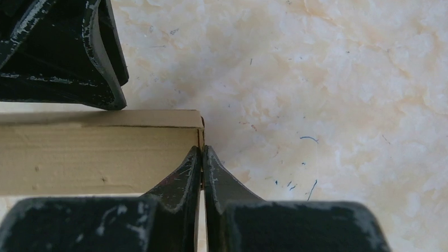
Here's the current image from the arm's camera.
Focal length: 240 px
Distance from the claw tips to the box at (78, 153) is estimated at 8 centimeters.
